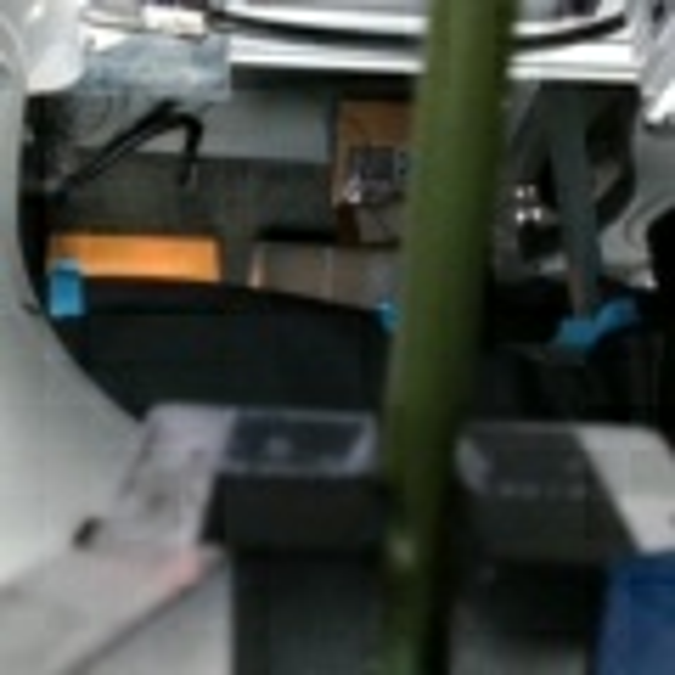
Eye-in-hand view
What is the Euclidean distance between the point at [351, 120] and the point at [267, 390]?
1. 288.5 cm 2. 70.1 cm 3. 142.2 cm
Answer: 2
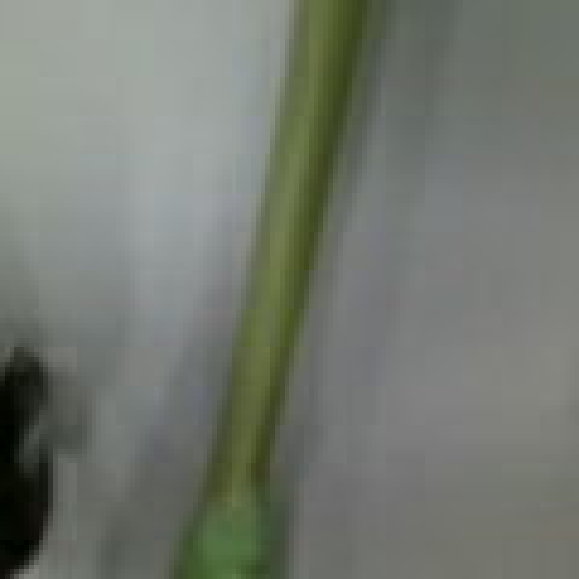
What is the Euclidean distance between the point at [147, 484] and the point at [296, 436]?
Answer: 1.5 cm
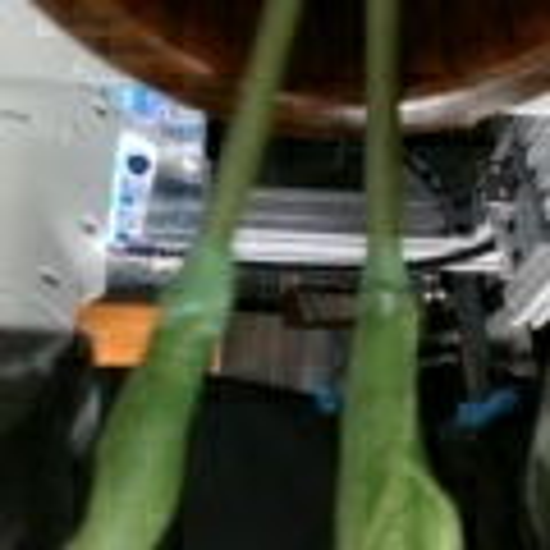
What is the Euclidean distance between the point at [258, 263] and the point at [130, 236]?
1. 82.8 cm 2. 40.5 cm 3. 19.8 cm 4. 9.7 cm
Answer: 4
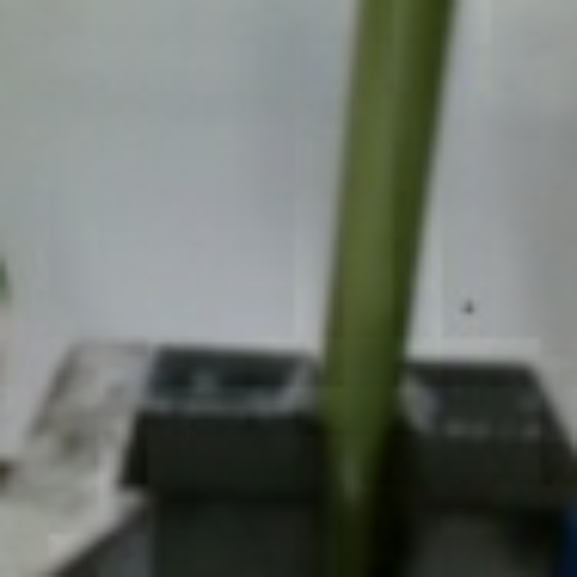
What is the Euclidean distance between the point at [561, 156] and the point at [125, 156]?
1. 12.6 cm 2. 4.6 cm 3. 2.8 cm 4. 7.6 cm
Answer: 1
